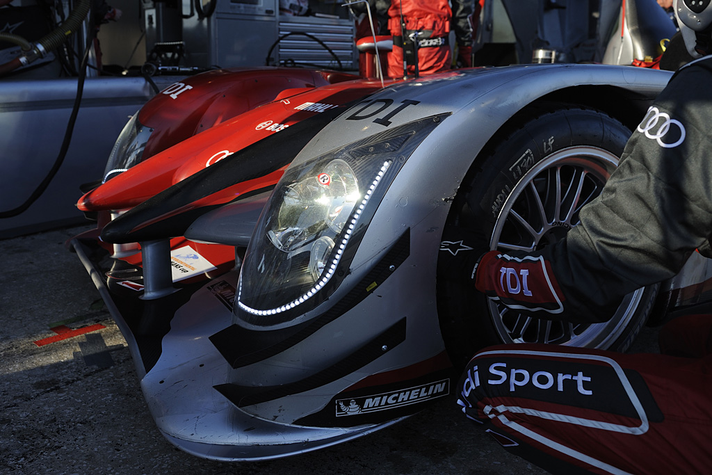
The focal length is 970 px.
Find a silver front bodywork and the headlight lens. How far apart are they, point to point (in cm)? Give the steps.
Silver front bodywork: pixel (387, 295), depth ≈ 208.8 cm
Headlight lens: pixel (319, 224), depth ≈ 213.0 cm
Difference in the image plane ≈ 21.4 cm
Depth difference = 213.0 - 208.8 = 4.2 cm
Straight-line distance = sqrt(difference in the image plane^2 + depth difference^2) = sqrt(21.4^2 + 4.2^2) = 21.8 cm
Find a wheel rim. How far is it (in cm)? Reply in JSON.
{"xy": [546, 226], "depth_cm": 241.2}
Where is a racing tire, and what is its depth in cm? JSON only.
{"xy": [529, 225], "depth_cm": 237.9}
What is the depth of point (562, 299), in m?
1.933
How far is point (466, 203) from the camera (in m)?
2.179
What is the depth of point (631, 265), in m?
1.859
